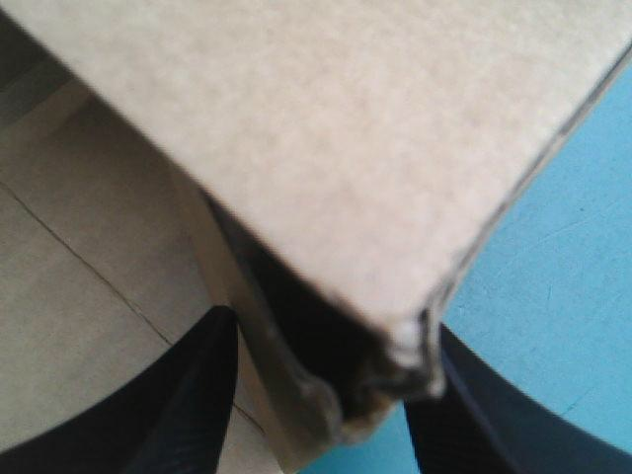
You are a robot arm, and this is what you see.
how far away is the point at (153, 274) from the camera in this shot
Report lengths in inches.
The range from the camera to the point at (153, 274) is 10 inches.
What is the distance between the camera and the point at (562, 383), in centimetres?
Along the camera's viewing axis, the point at (562, 383) is 25 centimetres out.
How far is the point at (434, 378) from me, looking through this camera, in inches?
Looking through the camera, the point at (434, 378) is about 4 inches away.
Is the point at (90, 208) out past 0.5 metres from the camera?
No
